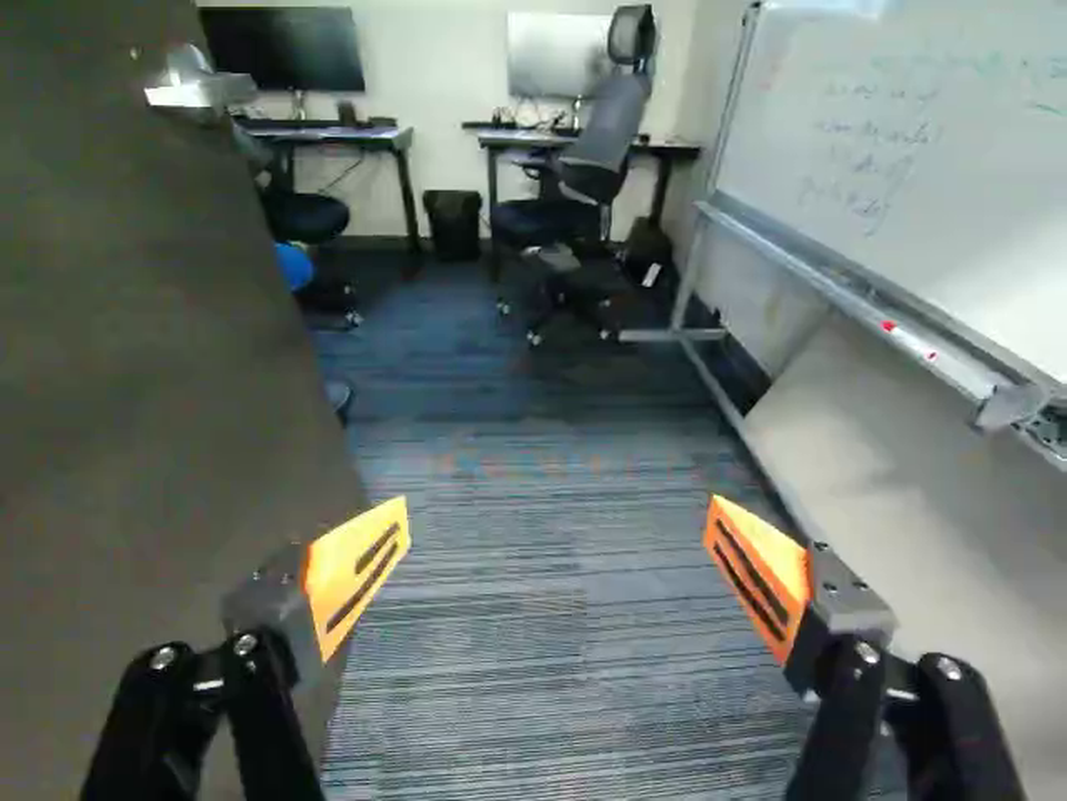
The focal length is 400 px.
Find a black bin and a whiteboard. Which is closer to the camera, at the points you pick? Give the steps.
Black bin: pixel (454, 209), depth ≈ 255.3 cm
Whiteboard: pixel (897, 132), depth ≈ 77.8 cm
Compare the depths: 77.8 < 255.3
Closer: whiteboard
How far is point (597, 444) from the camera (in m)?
1.431
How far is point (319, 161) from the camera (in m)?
2.558
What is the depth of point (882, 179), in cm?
81.7
